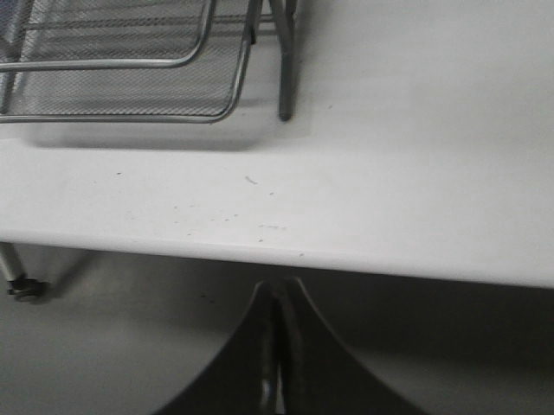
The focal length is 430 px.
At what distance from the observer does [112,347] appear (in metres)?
1.159

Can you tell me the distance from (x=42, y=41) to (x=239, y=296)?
0.816m

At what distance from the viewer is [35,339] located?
1.221 metres

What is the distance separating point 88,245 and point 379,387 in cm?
32.9

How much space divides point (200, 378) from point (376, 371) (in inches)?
39.02

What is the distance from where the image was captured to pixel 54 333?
47.78 inches

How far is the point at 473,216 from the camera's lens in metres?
0.283

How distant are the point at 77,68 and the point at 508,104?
0.296 m

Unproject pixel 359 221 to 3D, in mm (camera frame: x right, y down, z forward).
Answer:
(60, 17, 300)

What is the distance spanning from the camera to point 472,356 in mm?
920

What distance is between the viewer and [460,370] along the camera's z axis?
91.9 cm

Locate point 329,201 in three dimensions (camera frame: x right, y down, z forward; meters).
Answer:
(0.040, 0.003, 0.311)

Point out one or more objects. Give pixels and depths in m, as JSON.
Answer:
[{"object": "table", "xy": [415, 191], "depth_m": 0.298}]

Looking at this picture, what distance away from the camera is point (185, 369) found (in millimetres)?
1086

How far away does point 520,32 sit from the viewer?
324mm

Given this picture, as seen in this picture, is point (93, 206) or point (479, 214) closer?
point (479, 214)

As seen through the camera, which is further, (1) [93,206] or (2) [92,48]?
(2) [92,48]

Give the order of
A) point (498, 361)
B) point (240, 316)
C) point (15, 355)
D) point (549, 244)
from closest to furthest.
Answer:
point (549, 244) → point (498, 361) → point (240, 316) → point (15, 355)
